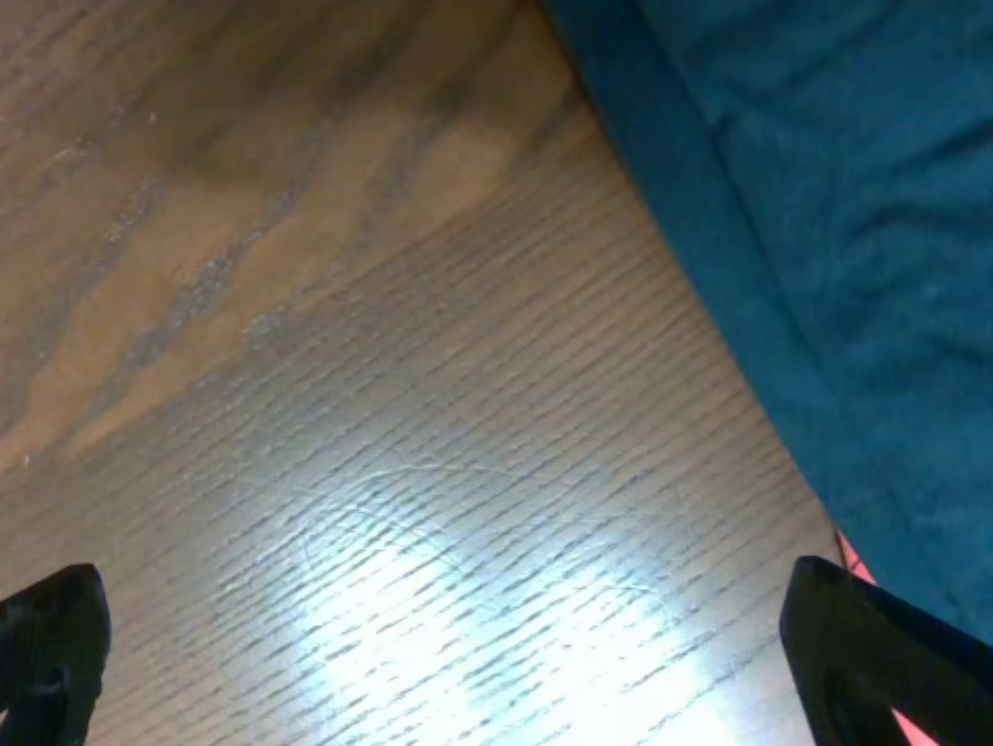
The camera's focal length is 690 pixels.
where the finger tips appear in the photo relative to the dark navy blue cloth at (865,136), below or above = below
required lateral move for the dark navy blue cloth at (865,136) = right
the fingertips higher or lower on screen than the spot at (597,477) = lower
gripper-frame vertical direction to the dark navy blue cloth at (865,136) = up
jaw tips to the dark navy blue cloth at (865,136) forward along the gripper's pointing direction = 10 cm
